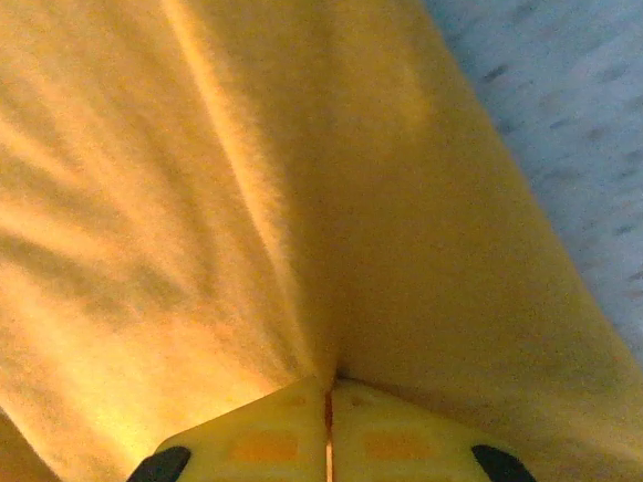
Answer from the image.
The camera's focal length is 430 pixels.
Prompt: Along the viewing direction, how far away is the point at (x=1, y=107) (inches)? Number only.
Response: 3.2

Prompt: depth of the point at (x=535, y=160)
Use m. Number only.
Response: 0.063

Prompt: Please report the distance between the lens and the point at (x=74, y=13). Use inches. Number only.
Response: 2.8

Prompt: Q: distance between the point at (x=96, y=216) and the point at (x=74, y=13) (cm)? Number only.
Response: 3.7

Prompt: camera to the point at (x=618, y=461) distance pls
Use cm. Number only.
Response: 8.0

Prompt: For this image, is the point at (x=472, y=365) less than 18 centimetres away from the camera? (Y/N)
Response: Y.

